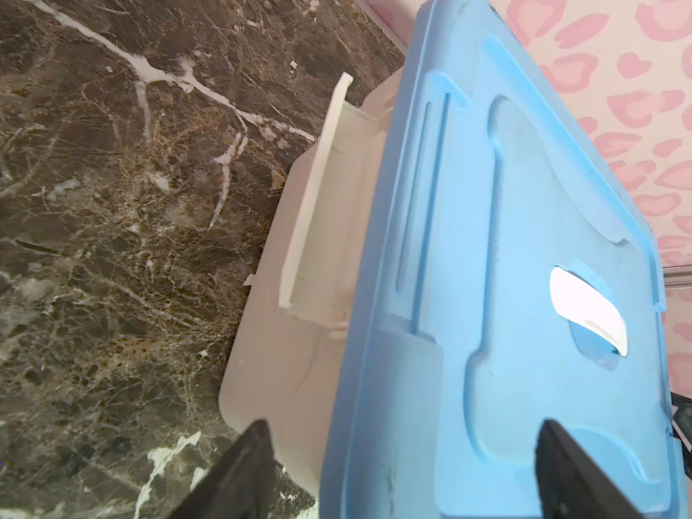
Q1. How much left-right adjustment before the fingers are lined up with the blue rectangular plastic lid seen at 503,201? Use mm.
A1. 50 mm to the right.

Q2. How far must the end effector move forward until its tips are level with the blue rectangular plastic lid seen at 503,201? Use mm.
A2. 107 mm.

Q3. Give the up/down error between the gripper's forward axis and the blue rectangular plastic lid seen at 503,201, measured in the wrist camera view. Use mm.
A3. 11 mm up.

